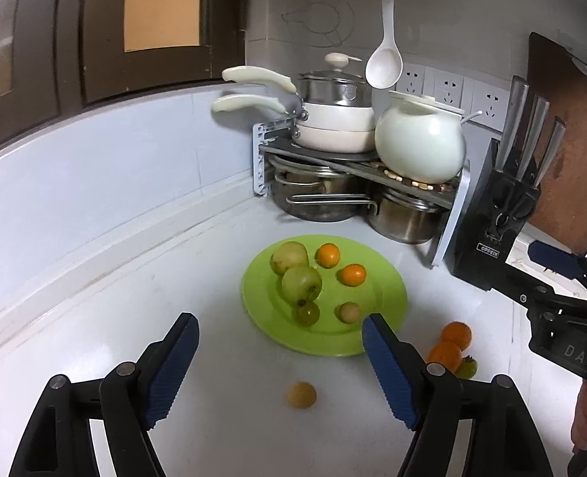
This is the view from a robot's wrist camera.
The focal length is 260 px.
> What's the distance from my viewpoint to the spot at pixel [360, 395]? Round it. Use a full sentence.
Looking through the camera, the spot at pixel [360, 395] is about 9 inches away.
> What's the distance from my viewpoint to the spot at pixel [231, 147]? Round it. Use a full sentence.
Looking through the camera, the spot at pixel [231, 147] is about 19 inches away.
> What's the distance from my viewpoint to the spot at pixel [78, 293]? Round it. Use a full sentence.
Looking through the camera, the spot at pixel [78, 293] is about 12 inches away.
